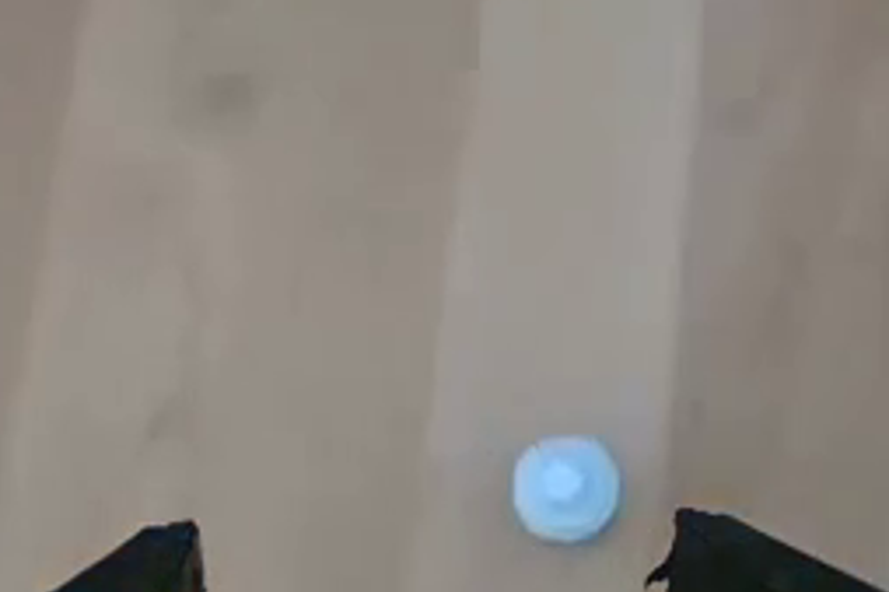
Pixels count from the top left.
gripper opening for the white-capped bottle - 2 centimeters
the white-capped bottle z-depth - 19 centimeters
